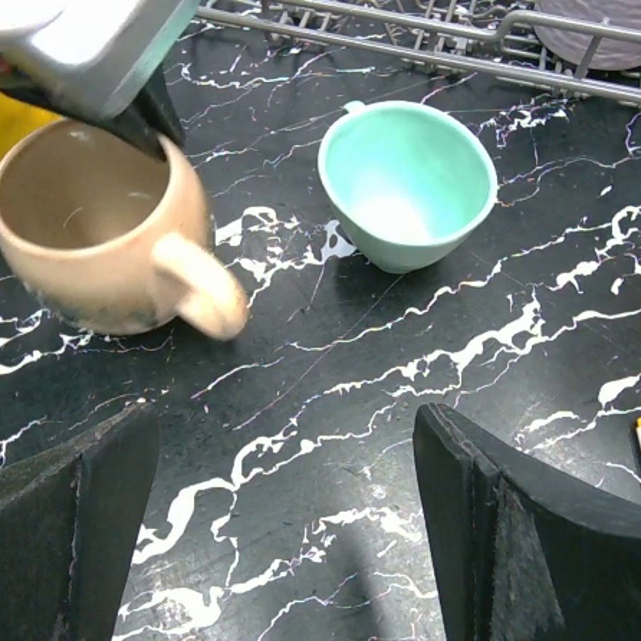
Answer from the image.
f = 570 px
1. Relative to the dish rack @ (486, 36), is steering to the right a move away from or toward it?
Toward.
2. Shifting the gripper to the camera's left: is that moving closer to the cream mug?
Yes.
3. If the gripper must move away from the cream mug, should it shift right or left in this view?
Right.
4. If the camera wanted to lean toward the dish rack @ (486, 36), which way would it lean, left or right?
Right.
